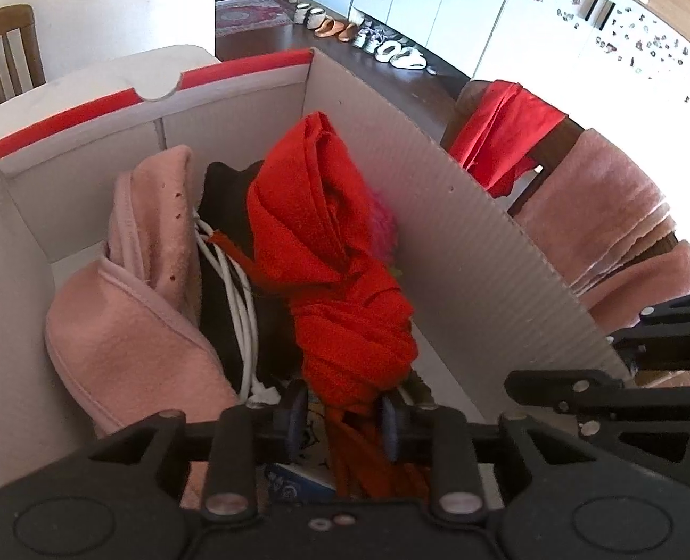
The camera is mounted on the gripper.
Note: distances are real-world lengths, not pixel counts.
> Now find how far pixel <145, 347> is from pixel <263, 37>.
234.5 cm
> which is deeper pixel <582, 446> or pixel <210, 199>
pixel <210, 199>
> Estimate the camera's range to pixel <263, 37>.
195.8 cm
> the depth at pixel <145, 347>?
14.4 cm
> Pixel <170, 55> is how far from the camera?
39.1 cm
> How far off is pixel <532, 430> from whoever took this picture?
8.3 cm
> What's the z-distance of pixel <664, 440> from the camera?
8.0 cm
